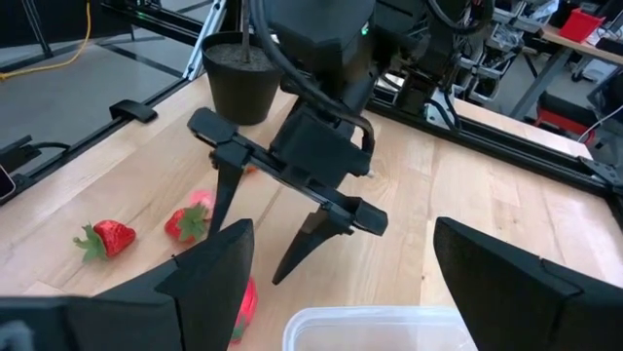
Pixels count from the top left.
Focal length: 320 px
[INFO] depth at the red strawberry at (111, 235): 27.6 centimetres.
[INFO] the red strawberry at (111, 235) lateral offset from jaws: Left: 18.8 centimetres.
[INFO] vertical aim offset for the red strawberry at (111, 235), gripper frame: Down: 8.9 centimetres.
